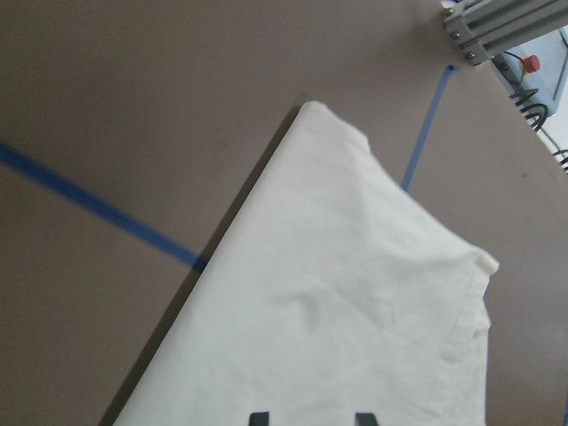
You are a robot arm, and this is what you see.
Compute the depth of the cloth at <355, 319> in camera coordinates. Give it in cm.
The camera is 28.5 centimeters from the cloth at <355, 319>.
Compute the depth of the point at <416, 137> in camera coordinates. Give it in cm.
The camera is 34.3 centimeters from the point at <416, 137>.
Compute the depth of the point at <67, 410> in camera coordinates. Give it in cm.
The camera is 19.9 centimeters from the point at <67, 410>.
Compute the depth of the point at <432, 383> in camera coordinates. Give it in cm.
The camera is 32.2 centimeters from the point at <432, 383>.
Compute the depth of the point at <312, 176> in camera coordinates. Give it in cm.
The camera is 27.9 centimeters from the point at <312, 176>.
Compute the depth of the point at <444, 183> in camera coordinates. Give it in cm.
The camera is 35.4 centimeters from the point at <444, 183>.
